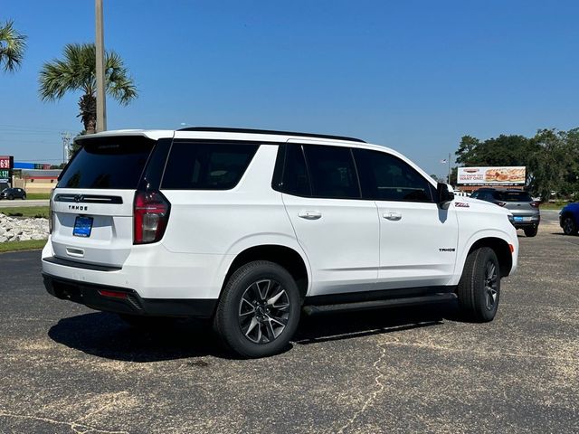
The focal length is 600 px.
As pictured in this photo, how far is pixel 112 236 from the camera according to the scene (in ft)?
15.7

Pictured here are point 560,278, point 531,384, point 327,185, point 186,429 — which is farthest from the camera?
point 560,278

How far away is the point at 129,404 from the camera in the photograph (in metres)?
4.08

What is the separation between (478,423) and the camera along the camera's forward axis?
3.83m

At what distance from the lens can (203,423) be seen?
12.3ft

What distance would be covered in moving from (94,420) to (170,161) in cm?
205

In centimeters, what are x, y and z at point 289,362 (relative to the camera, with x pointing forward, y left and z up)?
(512, 0, -124)

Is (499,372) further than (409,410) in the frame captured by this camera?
Yes

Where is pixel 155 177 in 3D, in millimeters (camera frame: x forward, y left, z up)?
(4734, 1060, 311)

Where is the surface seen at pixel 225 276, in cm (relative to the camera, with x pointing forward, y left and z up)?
(496, 53, -49)

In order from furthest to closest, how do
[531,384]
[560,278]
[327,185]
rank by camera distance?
[560,278], [327,185], [531,384]

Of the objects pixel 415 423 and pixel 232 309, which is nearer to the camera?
pixel 415 423

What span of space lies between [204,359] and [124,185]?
164cm

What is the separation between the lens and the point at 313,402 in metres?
4.14

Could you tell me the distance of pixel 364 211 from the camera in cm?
573

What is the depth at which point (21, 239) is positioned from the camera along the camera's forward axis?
17906 mm

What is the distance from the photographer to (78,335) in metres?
6.00

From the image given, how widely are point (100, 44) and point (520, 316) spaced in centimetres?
1053

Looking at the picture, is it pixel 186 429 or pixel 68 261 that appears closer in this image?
pixel 186 429

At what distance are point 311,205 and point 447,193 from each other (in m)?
1.75

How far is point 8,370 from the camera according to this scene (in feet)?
15.9

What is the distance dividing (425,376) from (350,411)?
3.32 ft

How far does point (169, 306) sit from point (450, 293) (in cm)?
329
